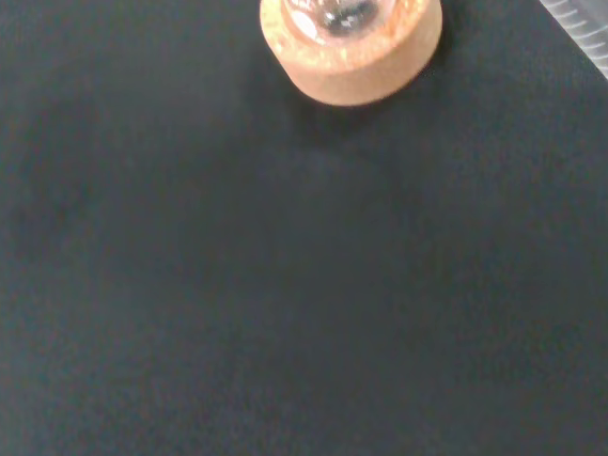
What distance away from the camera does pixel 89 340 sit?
0.31 m

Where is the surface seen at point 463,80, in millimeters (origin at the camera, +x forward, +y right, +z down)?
(289, 70, -65)

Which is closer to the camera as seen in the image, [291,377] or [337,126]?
[291,377]

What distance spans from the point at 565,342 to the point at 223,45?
0.22 metres

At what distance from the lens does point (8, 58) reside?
1.281 ft

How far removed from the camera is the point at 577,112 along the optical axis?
0.27 metres

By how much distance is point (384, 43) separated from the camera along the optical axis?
27.5 centimetres

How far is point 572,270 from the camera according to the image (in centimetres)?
24.7

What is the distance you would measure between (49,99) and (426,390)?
25.9 centimetres

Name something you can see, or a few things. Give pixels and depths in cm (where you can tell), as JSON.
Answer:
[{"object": "cork ring", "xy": [349, 45]}, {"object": "cylinder", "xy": [604, 45]}, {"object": "flask bulb", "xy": [337, 3], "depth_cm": 27.5}]

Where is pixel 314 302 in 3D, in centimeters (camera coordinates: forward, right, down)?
(27.7, 0.5, 3.2)

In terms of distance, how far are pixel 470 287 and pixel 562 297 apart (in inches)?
1.33

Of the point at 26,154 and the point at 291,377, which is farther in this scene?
the point at 26,154

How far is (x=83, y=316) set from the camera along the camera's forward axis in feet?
1.03

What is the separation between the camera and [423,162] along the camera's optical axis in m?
0.28

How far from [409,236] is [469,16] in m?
0.11

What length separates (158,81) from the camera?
34.7cm
